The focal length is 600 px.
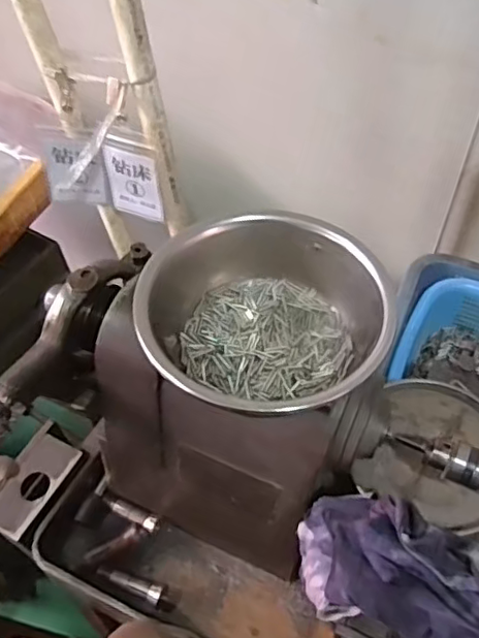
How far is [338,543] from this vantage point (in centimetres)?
44.0

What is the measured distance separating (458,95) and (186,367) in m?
0.498

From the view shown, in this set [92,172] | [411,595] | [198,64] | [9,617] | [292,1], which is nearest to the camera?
[411,595]

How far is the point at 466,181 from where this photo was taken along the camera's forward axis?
2.576 ft

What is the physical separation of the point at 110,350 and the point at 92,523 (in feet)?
0.880

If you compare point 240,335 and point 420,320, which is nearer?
point 240,335

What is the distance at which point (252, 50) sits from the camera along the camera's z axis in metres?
0.799

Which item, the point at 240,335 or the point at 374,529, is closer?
the point at 374,529

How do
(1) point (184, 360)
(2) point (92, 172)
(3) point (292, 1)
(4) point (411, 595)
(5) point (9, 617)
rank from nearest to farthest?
(4) point (411, 595), (1) point (184, 360), (2) point (92, 172), (3) point (292, 1), (5) point (9, 617)

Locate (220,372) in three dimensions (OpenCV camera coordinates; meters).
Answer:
(-0.014, 0.040, 0.452)

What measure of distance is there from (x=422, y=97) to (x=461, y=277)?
0.746 feet

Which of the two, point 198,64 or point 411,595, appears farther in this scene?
point 198,64

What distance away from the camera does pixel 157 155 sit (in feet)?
2.021

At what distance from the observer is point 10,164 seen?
3.334 ft

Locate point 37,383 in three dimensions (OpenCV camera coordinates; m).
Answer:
(-0.173, 0.056, 0.523)

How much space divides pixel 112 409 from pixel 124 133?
0.896ft

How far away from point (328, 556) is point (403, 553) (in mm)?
63

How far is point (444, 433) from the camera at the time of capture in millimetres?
546

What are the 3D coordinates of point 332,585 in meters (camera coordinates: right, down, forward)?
(0.067, 0.190, 0.420)

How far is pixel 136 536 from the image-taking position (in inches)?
25.51

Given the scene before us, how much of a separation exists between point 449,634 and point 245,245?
1.023 feet

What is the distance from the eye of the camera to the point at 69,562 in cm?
64.8

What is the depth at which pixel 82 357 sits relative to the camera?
53.8 centimetres
